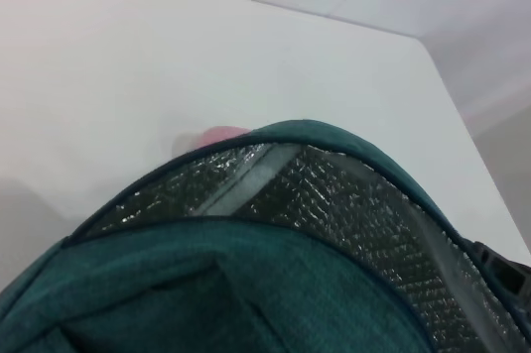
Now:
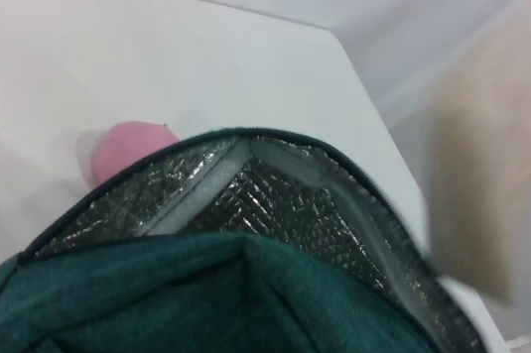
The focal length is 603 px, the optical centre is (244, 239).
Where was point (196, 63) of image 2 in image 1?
[284, 71]
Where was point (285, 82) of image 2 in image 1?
[369, 89]
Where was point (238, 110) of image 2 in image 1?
[322, 116]
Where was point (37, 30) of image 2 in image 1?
[142, 39]
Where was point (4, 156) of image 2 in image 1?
[112, 154]
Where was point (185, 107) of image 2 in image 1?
[272, 112]
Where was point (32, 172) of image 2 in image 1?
[135, 169]
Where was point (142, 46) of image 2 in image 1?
[235, 54]
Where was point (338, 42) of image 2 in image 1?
[424, 49]
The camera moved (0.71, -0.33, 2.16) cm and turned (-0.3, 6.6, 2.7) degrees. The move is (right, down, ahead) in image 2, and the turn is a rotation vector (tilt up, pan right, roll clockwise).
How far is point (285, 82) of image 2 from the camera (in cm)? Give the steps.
Match in image 1: (369, 89)
Lens distortion: small
With the camera's turn undone = (369, 89) rotated by (0.3, -6.6, -2.7) degrees = (291, 84)
Parallax in x = 291 − 285 = 6 px, too small to triangulate
Depth by eye ≈ 65.1 cm
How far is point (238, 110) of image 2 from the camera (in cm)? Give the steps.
Match in image 1: (322, 116)
Lens distortion: small
With the camera's turn undone = (322, 116) rotated by (0.3, -6.6, -2.7) degrees = (246, 112)
Parallax in x = 246 − 238 = 8 px, too small to triangulate
Depth by eye ≈ 55.4 cm
